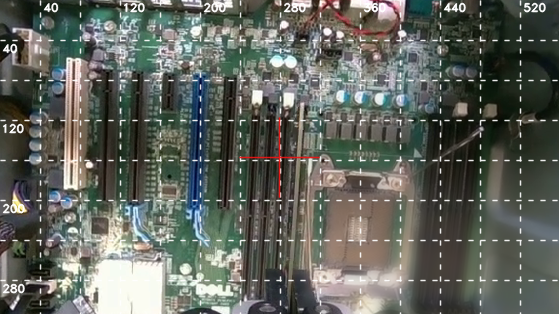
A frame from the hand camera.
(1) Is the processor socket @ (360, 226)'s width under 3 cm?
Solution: no
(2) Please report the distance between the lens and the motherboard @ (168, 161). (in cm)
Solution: about 26.3 cm
